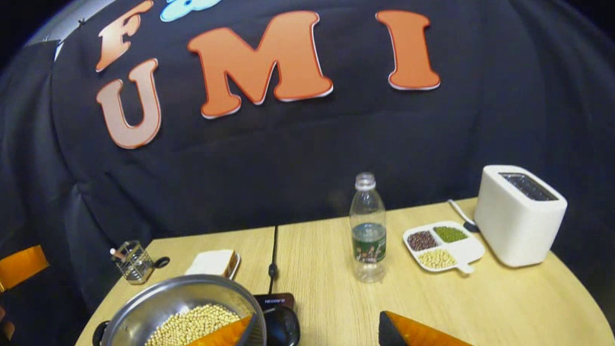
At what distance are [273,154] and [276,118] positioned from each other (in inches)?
4.31

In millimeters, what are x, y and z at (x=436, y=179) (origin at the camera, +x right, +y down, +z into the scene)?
(364, 10, 625)

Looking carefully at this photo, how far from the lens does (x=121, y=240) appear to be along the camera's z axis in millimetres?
695

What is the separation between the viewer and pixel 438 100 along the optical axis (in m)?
0.535

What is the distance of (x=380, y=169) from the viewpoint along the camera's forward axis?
629 mm

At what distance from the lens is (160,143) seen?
2.000ft

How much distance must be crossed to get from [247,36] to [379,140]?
450 mm

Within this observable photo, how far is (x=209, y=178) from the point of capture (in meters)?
0.666

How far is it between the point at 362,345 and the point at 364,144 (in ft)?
1.660

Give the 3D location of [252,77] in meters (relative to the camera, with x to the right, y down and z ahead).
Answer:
(-0.134, -0.273, 0.555)

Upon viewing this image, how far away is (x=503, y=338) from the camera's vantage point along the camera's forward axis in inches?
6.72

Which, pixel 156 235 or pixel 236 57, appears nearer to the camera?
pixel 236 57

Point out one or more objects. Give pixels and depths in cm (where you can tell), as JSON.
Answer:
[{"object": "pot", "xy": [173, 314]}, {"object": "divided dish", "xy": [442, 245]}, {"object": "white toaster", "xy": [520, 214], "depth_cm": 28.1}, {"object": "bottle", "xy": [368, 230]}]

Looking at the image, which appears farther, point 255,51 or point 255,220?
point 255,220

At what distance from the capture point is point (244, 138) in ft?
2.046

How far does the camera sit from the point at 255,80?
0.559 m

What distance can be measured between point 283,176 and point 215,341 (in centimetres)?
57.7

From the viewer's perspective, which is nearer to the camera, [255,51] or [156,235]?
[255,51]
